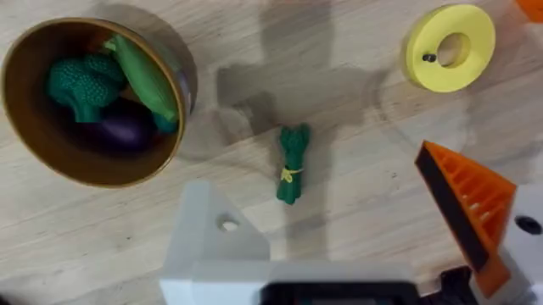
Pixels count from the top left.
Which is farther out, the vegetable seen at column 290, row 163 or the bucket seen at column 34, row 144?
It would be the vegetable.

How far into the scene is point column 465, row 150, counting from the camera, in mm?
Somewhere near 385 mm.

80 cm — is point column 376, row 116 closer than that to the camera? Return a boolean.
True

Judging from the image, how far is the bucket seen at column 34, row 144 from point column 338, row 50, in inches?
The distance is about 12.2 in.

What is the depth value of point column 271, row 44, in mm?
Maybe 336 mm.

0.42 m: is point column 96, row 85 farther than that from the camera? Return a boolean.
False

